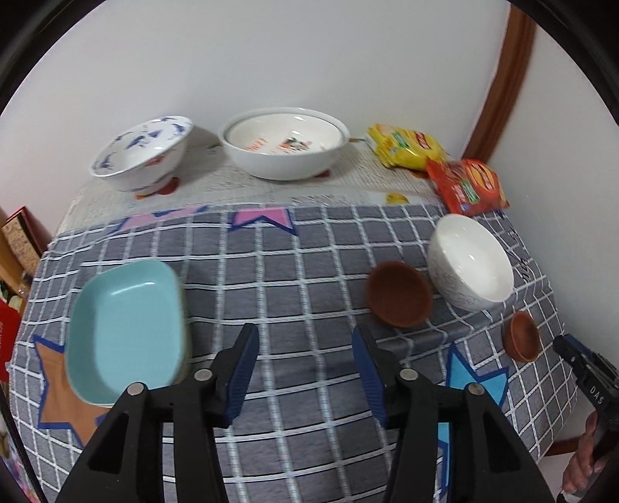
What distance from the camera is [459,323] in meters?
0.220

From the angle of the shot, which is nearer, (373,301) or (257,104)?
(373,301)

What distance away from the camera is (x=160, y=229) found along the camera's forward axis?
0.800ft

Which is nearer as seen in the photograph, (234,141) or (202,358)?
(202,358)

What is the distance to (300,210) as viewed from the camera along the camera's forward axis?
0.291 m

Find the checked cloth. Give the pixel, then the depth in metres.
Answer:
(294, 271), 0.250 metres

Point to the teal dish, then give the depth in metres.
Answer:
(124, 329), 0.183 metres

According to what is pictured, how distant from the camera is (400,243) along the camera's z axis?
284 mm

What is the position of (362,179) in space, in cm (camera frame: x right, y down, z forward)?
(9.1, -14.4, 35.8)

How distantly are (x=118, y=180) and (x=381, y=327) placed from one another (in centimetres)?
37.2

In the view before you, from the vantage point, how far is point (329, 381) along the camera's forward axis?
0.186m

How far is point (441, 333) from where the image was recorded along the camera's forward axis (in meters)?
0.205

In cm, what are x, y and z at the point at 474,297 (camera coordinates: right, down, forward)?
(16.6, 2.8, 19.0)

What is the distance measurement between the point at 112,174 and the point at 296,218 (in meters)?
0.257

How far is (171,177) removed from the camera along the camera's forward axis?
0.327 metres

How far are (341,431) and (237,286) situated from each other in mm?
169

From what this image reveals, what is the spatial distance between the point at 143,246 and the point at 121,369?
0.467 feet

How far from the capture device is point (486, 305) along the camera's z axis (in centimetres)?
19.1
